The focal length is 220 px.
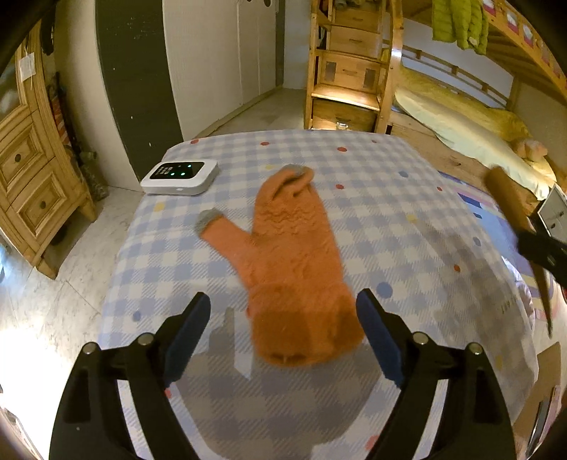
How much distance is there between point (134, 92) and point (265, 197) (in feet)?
3.137

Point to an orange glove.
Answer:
(294, 262)

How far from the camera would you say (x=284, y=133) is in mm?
327

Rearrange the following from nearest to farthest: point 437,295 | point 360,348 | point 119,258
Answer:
point 360,348, point 437,295, point 119,258

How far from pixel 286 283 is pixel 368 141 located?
0.992 ft

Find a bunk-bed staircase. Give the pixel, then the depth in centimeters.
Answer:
(351,70), 108.2 centimeters

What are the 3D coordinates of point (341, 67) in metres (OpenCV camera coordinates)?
(0.394, -1.152, 1.081)

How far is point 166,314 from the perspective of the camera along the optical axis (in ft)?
0.459

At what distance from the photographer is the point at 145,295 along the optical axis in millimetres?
148

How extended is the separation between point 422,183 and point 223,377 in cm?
31.4

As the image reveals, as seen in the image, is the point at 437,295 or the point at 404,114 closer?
the point at 437,295

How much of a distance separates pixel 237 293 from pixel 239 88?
5.721 feet

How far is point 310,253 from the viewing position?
0.164m

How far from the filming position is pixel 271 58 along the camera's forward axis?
63.51 inches

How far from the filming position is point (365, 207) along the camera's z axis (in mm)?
212

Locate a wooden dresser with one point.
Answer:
[28, 177]

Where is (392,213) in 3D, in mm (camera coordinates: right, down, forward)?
(116, -27, 209)

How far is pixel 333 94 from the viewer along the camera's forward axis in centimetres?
107.0

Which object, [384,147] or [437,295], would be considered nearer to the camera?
[437,295]

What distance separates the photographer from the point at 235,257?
0.156 m
